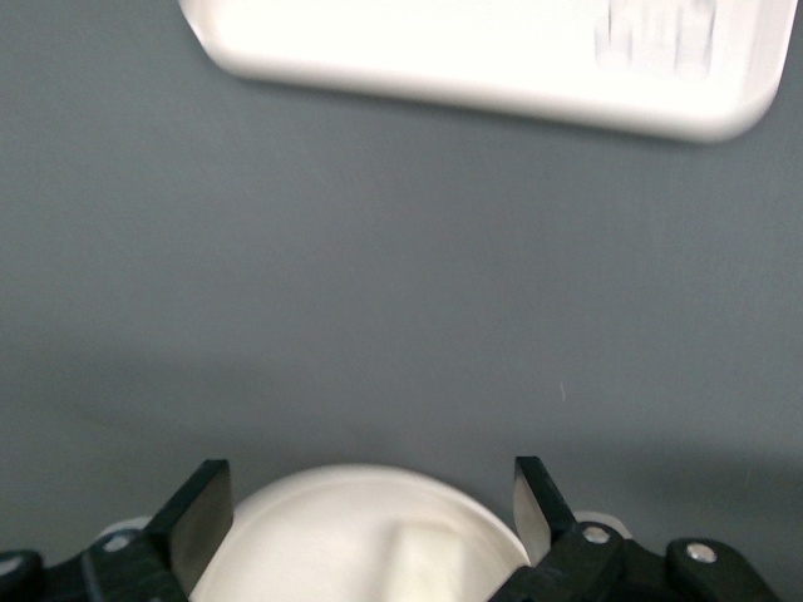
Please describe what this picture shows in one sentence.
The picture shows a grey surface with part of a white, round-cornered object at the top and a round, whitish object at the bottom between two black gripper fingers.
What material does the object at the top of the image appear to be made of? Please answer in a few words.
Smooth, glossy plastic or ceramic
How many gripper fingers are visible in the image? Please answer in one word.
Two
Do you know how far the fingertips are from the spot at (365,533)? Round it.
about 12 cm
The spot at (424,558) sideways from the fingers: how far? Round it.
2 cm to the right
